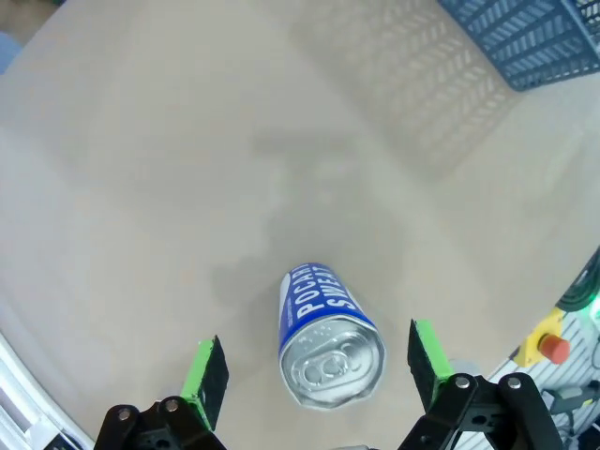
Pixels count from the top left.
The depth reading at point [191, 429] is 8.3 cm.
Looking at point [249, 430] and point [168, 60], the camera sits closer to point [168, 60].
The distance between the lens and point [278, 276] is 27.8 cm.
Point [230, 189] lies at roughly 26.6 cm from the camera.
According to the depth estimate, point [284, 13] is 24.9 cm from the camera.
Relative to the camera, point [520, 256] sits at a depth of 29.2 cm.
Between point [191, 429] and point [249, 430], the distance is 25.1 cm.
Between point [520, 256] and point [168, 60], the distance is 37.7 cm.
